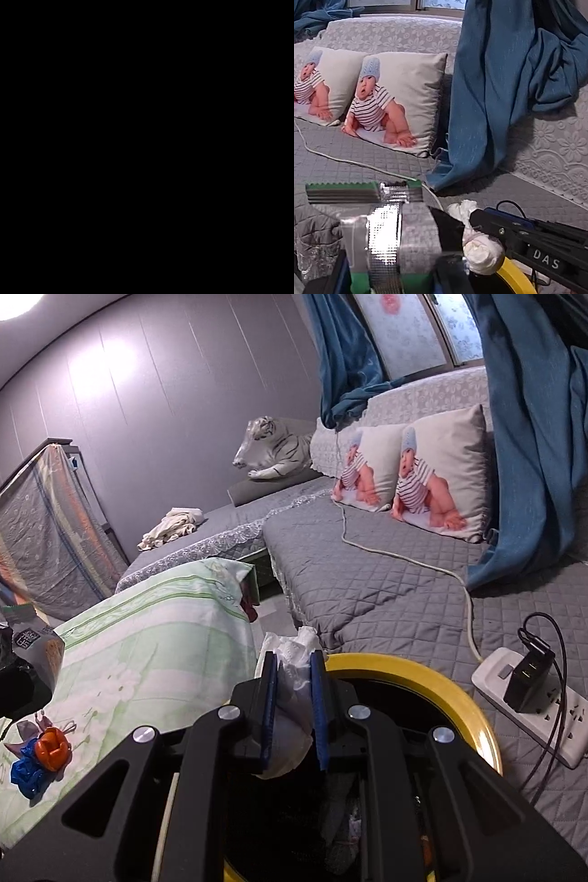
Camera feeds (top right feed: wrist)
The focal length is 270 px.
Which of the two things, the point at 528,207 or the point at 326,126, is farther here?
the point at 326,126

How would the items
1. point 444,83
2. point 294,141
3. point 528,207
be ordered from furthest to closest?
1. point 444,83
2. point 294,141
3. point 528,207

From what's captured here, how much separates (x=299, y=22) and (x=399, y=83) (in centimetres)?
103.2

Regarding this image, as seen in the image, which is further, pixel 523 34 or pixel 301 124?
pixel 301 124

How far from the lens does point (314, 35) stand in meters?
1.46

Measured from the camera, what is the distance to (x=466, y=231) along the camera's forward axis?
24.1cm

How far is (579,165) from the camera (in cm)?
84.4

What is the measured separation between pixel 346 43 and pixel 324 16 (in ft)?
1.19

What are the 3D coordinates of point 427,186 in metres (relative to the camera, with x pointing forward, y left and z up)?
(0.739, 0.038, -0.107)

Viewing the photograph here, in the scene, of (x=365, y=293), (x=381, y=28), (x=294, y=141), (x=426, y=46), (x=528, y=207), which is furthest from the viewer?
(x=381, y=28)

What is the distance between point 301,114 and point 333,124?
181mm

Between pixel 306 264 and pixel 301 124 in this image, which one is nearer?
pixel 306 264

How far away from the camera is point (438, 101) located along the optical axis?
38.54 inches

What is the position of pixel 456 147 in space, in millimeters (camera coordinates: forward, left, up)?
(856, -48, -2)

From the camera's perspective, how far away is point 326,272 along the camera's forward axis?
0.57 meters

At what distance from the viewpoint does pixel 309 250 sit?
56.7 centimetres

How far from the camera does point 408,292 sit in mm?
87

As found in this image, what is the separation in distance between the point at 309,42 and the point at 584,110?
1535 mm

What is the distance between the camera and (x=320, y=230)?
1.809 ft

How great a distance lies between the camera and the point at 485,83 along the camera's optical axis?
3.100 ft

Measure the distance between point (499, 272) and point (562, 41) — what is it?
90.9 centimetres

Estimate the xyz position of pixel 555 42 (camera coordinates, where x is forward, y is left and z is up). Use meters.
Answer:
(0.874, -0.428, 0.387)

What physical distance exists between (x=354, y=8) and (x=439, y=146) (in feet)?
4.16
